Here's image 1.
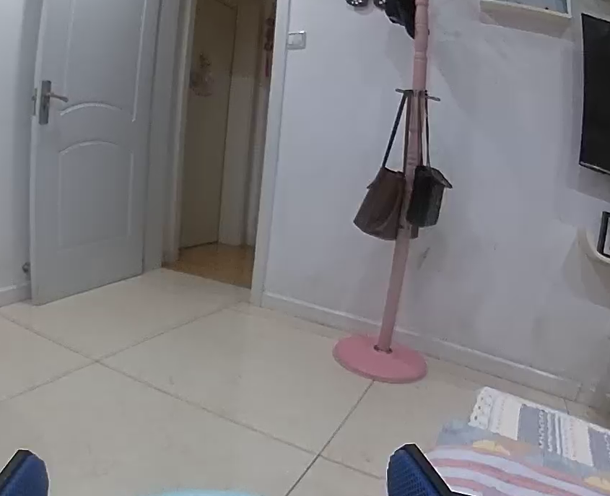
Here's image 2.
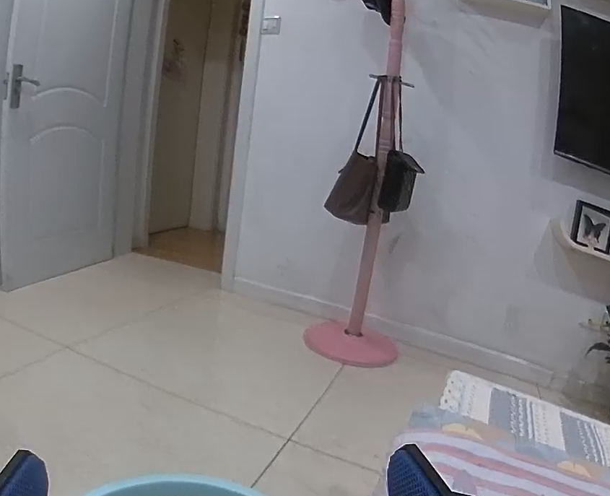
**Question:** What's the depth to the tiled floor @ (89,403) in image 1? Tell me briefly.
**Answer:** Roughly 109 cm from the viewpoint.

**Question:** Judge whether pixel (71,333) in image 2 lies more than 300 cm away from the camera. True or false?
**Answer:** False

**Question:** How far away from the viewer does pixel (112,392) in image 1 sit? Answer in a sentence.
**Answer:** That's 118 cm.

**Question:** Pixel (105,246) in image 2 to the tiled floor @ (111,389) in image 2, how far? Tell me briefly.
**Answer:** Best guess: 141 cm.

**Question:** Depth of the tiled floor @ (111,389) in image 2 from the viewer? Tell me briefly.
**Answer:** 112 cm from the camera.

